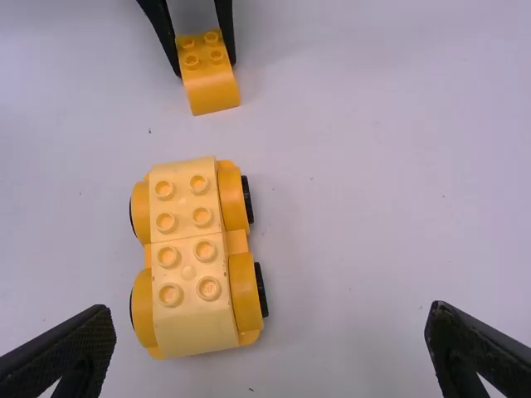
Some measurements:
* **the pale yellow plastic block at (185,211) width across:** 3.2 cm.
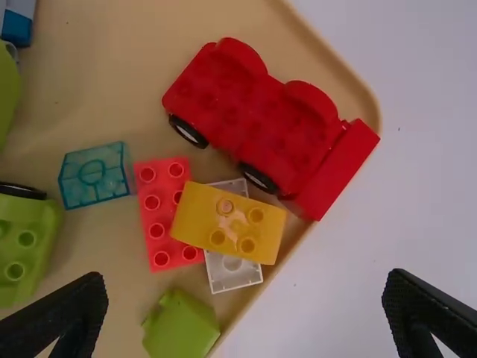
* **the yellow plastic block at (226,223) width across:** 3.0 cm.
